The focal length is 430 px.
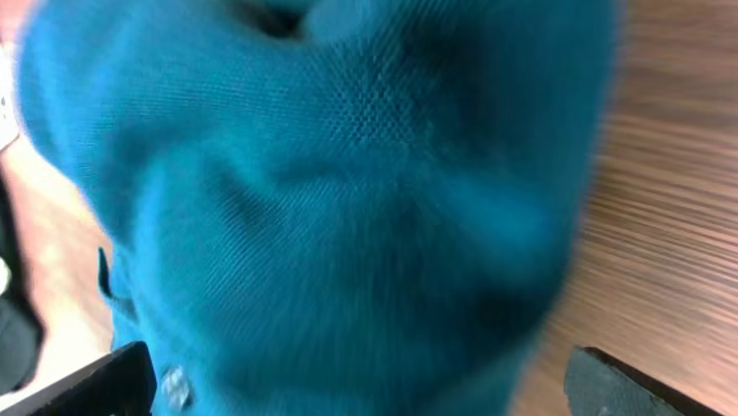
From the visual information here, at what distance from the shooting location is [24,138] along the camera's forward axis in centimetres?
40.6

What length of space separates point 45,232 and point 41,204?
2.7 centimetres

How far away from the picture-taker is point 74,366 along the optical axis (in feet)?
1.33

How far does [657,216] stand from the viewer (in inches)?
4.81

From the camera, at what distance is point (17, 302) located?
1.495 feet

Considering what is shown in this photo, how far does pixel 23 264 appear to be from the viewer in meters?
0.46

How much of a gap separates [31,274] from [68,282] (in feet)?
0.33

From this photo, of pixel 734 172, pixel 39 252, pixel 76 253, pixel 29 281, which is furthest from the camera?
pixel 29 281

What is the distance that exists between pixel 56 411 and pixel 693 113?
15.5 centimetres

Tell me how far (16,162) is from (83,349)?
0.663 ft

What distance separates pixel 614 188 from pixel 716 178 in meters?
0.02

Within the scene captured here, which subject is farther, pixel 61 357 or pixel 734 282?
pixel 61 357

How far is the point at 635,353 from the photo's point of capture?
13.0cm

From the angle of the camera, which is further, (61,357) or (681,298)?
(61,357)

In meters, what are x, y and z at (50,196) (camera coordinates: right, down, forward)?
(-0.290, -0.010, 0.387)

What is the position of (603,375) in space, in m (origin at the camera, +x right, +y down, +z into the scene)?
(0.045, 0.032, 0.082)

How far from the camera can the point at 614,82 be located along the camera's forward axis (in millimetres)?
124

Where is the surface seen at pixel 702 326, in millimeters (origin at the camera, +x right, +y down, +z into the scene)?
(94, 33, 119)

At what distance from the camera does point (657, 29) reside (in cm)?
11.7

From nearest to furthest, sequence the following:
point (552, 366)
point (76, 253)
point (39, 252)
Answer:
point (552, 366), point (76, 253), point (39, 252)

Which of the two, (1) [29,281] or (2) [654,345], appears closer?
(2) [654,345]

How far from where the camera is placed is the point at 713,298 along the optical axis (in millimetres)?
117

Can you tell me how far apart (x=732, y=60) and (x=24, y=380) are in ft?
2.20
